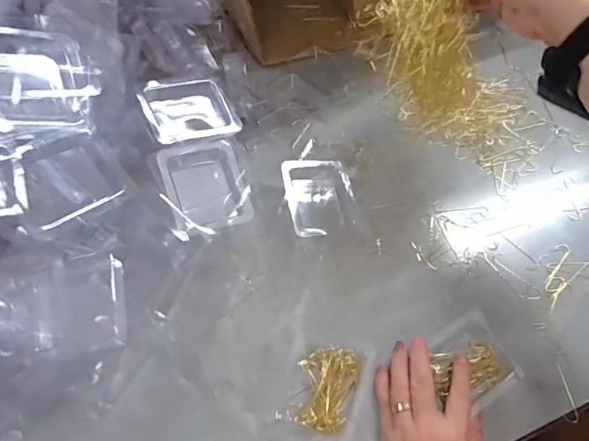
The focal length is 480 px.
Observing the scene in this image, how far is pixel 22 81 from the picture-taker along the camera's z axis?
463mm

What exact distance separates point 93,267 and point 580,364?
1.578 feet

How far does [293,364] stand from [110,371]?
0.166 meters

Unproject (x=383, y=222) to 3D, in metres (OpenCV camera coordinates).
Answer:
(0.100, 0.002, 0.520)

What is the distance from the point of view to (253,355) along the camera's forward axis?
1.514ft

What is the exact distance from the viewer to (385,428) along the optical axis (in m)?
0.392

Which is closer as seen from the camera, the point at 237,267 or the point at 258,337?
the point at 258,337

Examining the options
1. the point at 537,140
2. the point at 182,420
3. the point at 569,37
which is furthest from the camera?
the point at 537,140

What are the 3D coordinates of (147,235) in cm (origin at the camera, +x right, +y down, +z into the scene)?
(-14.6, 1.5, 51.5)

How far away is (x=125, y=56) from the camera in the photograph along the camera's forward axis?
552 millimetres

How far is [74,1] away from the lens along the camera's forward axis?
0.523 meters

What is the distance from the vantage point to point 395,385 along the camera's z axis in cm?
40.4

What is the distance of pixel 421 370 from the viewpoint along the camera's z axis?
396 mm

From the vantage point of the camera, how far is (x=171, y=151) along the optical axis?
0.517 m

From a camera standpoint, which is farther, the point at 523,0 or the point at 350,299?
the point at 350,299

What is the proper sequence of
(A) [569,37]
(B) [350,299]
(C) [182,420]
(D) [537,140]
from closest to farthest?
1. (A) [569,37]
2. (C) [182,420]
3. (B) [350,299]
4. (D) [537,140]

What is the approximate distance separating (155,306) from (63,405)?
10.9cm

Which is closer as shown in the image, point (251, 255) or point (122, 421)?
point (122, 421)

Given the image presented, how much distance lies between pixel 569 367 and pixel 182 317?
37.6cm

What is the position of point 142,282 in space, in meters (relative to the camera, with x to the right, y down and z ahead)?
(-0.149, 0.062, 0.507)

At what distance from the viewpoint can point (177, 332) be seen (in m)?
0.482

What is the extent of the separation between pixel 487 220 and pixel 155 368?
0.374 metres

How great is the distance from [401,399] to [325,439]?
0.073m
